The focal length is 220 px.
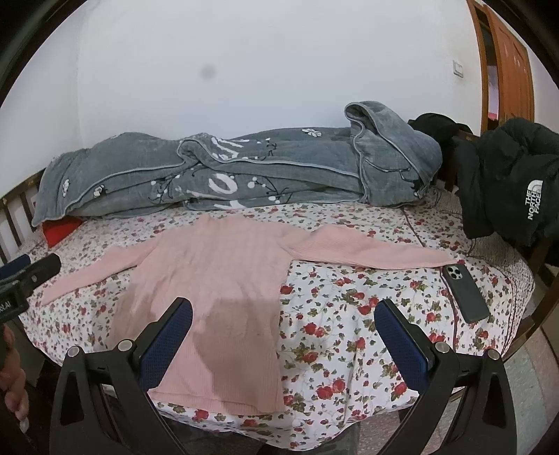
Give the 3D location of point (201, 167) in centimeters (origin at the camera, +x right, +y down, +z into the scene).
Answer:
(-28.5, -24.4, 68.1)

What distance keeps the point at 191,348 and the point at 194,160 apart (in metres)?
0.63

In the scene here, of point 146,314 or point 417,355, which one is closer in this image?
point 417,355

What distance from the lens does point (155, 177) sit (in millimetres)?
647

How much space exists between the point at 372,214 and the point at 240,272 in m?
0.44

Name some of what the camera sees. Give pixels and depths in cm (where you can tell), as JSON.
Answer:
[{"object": "black jacket", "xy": [507, 182]}, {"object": "dark phone", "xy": [465, 292], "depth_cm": 31.1}]

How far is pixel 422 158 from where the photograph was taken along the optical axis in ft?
1.90

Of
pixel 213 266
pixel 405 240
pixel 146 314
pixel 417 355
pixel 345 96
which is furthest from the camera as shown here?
pixel 345 96

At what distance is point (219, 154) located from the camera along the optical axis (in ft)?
2.37

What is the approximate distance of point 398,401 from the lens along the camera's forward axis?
0.20 meters

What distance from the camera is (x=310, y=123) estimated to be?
87.6cm

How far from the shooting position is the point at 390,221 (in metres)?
0.58

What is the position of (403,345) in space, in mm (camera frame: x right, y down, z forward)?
(51, 46, 74)

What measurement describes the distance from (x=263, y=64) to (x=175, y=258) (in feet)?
2.85

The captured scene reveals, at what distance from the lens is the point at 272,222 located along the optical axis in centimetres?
59.8

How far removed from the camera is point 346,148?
67.6 cm

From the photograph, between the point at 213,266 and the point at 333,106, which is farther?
the point at 333,106

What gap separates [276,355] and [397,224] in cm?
49.0
